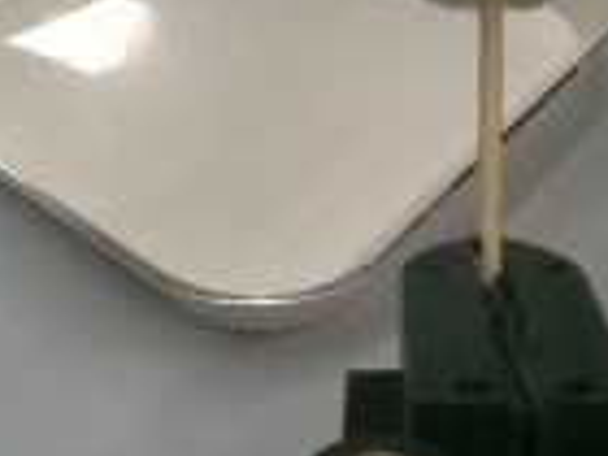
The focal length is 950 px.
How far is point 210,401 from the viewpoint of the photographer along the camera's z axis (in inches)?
6.82

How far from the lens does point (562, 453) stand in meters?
0.077

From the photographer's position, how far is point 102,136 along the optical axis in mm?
219

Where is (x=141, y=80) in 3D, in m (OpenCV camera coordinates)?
(-0.038, -0.035, 0.233)

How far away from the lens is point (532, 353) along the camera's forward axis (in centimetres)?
8.6

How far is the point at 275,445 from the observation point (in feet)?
0.548

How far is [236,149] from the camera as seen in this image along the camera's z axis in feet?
0.711

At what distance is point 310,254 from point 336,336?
2.1 cm

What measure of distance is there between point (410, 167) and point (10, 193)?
0.087 meters

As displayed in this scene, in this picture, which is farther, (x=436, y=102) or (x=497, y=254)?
(x=436, y=102)

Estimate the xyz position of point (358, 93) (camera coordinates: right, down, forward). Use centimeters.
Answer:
(1.4, -3.3, 23.0)

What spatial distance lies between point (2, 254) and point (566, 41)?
0.486 ft

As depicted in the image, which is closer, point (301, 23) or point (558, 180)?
point (558, 180)

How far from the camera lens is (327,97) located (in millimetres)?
228

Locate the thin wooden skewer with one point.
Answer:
(492,89)

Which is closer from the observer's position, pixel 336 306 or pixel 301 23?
pixel 336 306

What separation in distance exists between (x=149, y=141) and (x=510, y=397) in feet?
0.497

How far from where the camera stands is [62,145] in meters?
0.217
